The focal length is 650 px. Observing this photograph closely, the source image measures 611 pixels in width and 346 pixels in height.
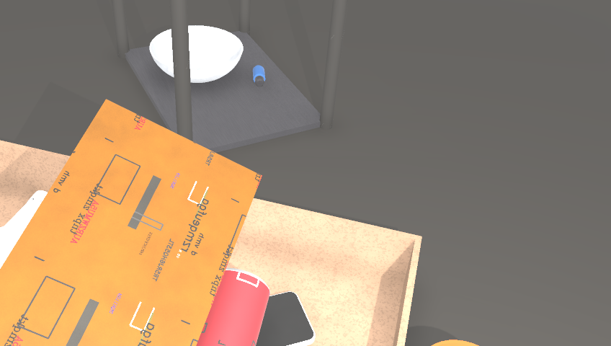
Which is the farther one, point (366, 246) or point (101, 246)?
point (366, 246)

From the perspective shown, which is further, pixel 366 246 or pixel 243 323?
pixel 366 246

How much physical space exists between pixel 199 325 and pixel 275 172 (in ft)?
1.260

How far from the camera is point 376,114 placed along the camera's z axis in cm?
107.1

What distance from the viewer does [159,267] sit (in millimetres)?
591

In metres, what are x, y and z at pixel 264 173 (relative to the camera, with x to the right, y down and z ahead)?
(-0.059, 0.001, 0.933)

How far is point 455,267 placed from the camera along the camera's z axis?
32.27 inches

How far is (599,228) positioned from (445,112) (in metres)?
0.314

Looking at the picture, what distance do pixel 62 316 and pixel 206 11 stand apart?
894 millimetres

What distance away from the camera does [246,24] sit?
1224mm

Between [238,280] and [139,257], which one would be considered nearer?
[139,257]

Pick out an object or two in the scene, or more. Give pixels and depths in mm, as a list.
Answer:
- bowl [202, 52]: 1144 mm
- plug [259, 76]: 1084 mm

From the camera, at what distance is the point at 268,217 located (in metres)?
0.781

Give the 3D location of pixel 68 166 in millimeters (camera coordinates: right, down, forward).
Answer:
(-218, -6, 602)

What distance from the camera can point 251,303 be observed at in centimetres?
64.7

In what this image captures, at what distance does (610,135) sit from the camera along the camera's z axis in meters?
1.079

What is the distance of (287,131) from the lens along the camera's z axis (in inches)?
39.57

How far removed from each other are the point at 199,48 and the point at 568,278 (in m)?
0.703
